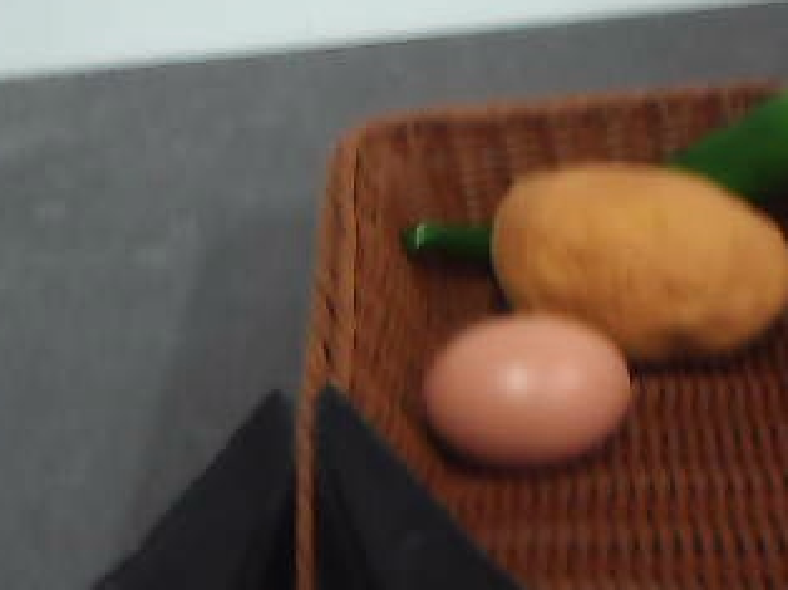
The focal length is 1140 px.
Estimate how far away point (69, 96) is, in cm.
71.9
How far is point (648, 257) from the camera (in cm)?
34.3
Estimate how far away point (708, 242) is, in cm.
34.3
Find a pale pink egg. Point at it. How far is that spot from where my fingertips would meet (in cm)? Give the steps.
Where the fingertips would meet: at (314, 423), depth ≈ 12.3 cm
Pale pink egg: at (523, 387), depth ≈ 31.5 cm
Ahead = object depth - fingertip depth = 31.5 - 12.3 = 19.2 cm
Right of the fingertips ≈ 5.9 cm
Down from the fingertips ≈ 3.6 cm
Distance = sqrt(ahead^2 + right^2 + down^2) = sqrt(19.2^2 + 5.9^2 + 3.6^2) = 20.4 cm
